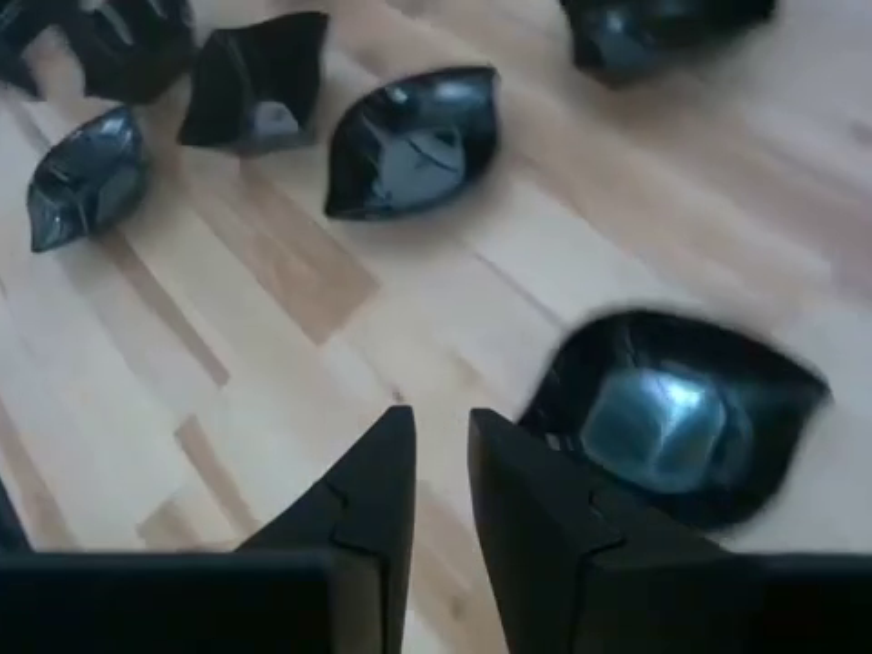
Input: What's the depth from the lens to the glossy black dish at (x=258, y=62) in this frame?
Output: 35.5cm
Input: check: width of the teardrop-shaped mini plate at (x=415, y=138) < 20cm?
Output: Yes
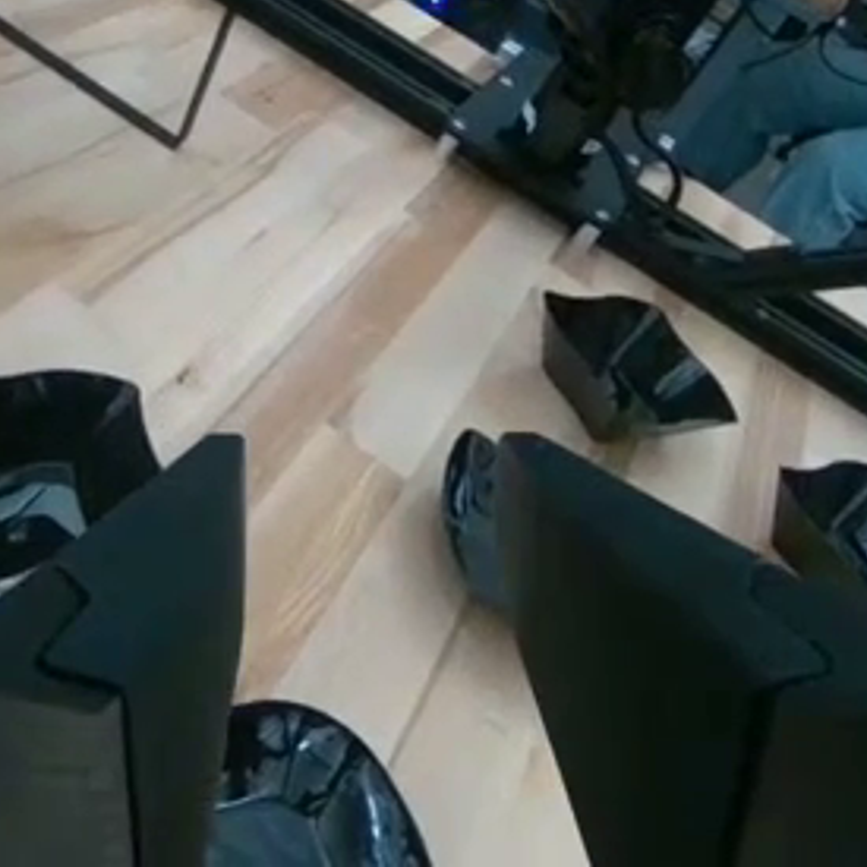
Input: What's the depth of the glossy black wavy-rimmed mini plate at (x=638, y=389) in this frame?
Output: 51.2cm
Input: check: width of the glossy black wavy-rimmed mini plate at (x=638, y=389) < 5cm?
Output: No
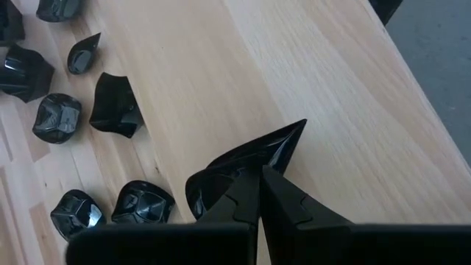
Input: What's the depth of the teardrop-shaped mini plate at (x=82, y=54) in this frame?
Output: 39.7cm
